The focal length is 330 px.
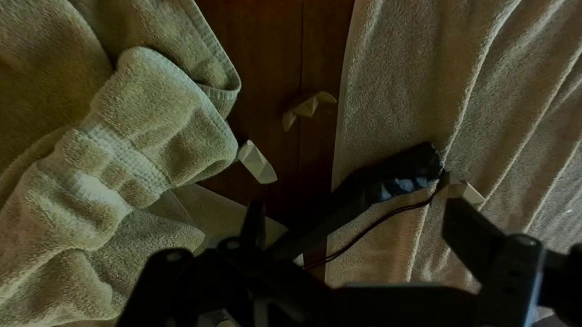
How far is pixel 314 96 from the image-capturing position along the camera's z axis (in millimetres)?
416

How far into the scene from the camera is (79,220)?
306mm

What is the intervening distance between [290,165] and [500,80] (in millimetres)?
322

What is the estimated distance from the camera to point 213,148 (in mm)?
397

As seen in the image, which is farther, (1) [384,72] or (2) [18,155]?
(1) [384,72]

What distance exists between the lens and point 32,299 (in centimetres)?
31.8

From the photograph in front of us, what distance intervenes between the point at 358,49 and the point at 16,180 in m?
0.40

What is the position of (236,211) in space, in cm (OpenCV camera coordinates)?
(-8.6, 7.1, 51.0)

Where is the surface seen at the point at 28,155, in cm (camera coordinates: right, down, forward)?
(-26.7, -1.0, 33.8)

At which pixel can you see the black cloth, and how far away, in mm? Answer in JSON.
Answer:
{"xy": [400, 169], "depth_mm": 467}

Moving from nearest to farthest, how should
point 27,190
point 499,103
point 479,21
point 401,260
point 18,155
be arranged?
point 27,190 → point 18,155 → point 479,21 → point 499,103 → point 401,260

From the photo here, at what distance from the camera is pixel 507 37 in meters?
0.43

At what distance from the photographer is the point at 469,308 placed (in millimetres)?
85

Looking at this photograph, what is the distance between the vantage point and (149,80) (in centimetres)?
31.8

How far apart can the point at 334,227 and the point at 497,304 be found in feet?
1.39

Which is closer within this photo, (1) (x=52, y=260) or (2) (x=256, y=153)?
(1) (x=52, y=260)

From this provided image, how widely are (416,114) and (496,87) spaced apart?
12.4 centimetres

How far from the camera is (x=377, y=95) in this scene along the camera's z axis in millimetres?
448
